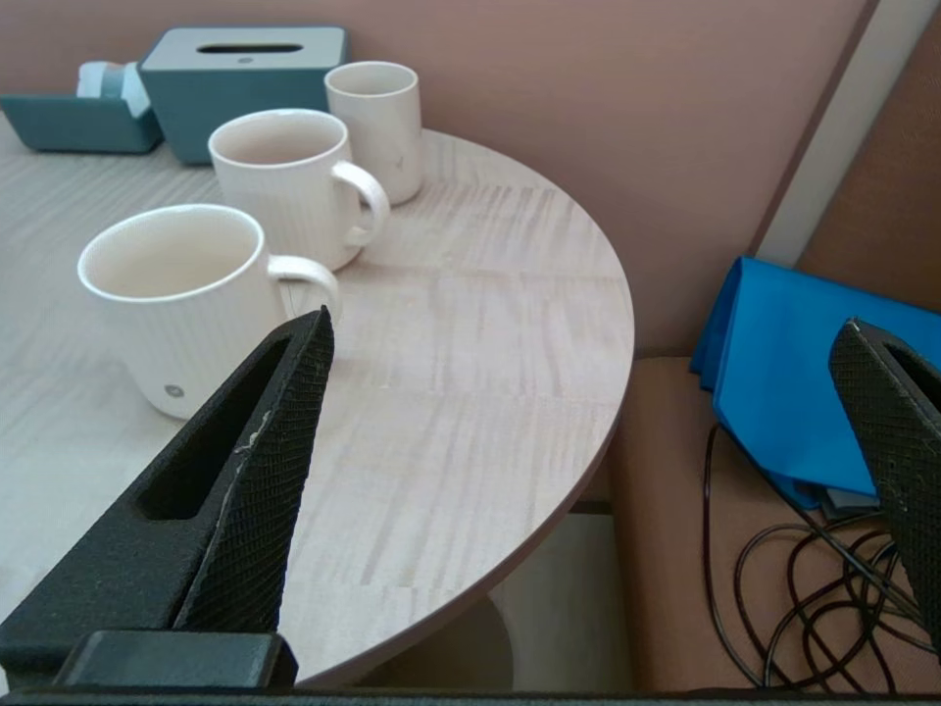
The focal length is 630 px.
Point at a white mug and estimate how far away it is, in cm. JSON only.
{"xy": [180, 273], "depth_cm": 36.7}
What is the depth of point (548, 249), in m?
0.50
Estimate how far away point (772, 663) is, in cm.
59.0
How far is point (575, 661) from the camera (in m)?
0.88
